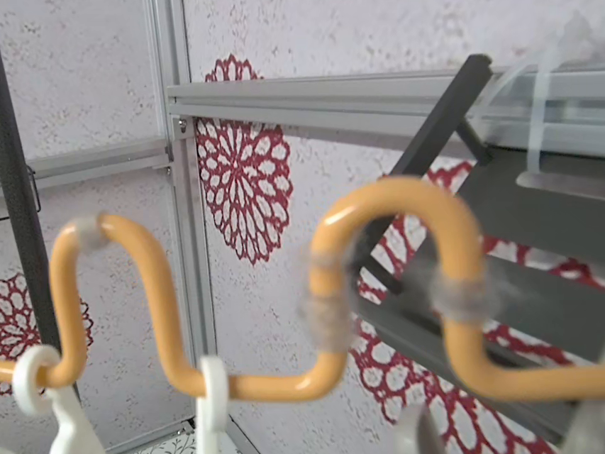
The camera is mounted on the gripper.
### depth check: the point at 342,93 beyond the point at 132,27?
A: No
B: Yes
A

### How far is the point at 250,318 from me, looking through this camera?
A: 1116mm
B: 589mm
B

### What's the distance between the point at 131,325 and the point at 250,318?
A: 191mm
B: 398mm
A

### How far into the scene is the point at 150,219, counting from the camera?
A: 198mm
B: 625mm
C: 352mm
B

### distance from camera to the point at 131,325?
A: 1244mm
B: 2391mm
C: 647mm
C

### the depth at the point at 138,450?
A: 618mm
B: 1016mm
A

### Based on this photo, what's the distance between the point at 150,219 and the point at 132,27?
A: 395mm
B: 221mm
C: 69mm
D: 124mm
B

